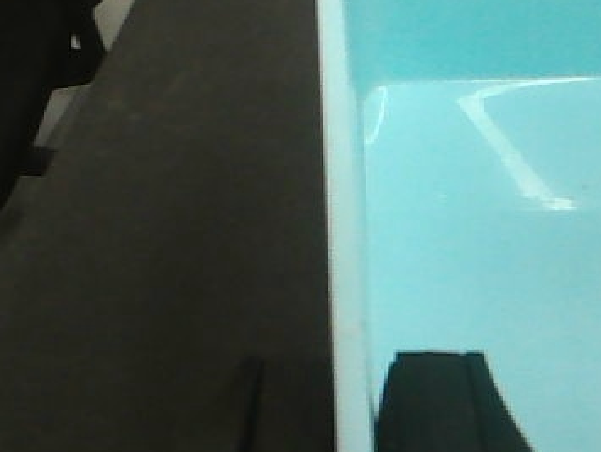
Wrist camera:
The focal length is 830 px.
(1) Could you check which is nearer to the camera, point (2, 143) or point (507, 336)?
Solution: Point (507, 336), by the look of it.
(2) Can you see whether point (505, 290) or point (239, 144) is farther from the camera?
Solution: Point (239, 144), I'd say.
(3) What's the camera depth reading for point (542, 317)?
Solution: 20.9 cm or so.
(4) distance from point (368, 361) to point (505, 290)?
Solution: The distance is about 13.0 cm.
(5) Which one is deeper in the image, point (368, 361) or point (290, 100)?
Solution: The more distant is point (290, 100).
